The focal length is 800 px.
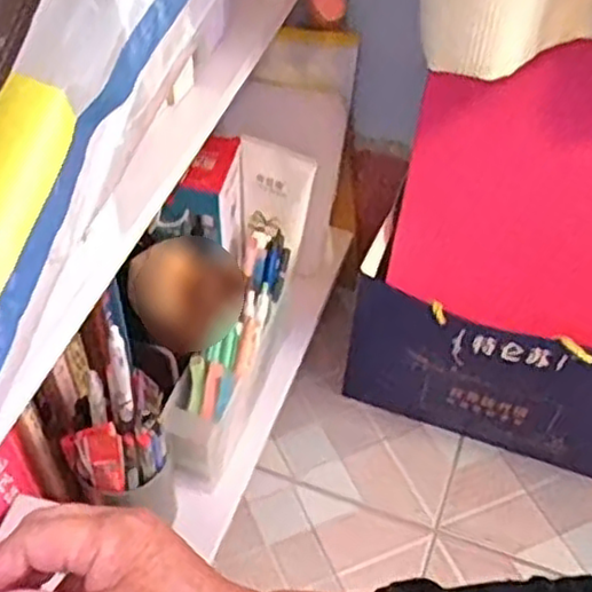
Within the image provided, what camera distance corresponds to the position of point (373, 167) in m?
0.868

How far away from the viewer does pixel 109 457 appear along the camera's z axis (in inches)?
21.56

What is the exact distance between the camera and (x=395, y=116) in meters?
0.808

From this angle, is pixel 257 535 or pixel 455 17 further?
pixel 257 535

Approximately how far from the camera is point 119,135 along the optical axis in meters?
0.329

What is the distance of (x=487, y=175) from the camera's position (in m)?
0.743

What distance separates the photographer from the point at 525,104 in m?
0.657

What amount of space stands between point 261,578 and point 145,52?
561mm

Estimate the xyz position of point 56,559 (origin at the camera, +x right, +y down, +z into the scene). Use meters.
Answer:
(-0.097, 0.106, 0.309)

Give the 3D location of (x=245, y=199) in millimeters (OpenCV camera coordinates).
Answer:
(-49, -91, 771)

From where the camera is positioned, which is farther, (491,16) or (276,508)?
(276,508)

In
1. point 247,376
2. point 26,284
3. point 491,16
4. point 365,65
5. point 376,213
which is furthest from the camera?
point 376,213

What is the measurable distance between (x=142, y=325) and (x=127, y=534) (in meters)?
0.369

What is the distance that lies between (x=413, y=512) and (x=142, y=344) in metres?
0.337

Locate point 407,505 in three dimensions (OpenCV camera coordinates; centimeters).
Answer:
(11.3, 21.5, 81.2)

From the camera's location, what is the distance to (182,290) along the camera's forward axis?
2.211ft

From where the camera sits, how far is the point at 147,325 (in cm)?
68.4

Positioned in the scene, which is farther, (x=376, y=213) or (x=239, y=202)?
(x=376, y=213)

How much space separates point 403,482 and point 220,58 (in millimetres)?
472

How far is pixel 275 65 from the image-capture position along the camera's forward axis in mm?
782

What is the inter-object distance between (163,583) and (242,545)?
48.7 cm

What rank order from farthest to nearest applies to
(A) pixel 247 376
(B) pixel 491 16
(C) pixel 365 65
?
(C) pixel 365 65
(A) pixel 247 376
(B) pixel 491 16

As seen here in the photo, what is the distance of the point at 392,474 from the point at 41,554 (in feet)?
1.860
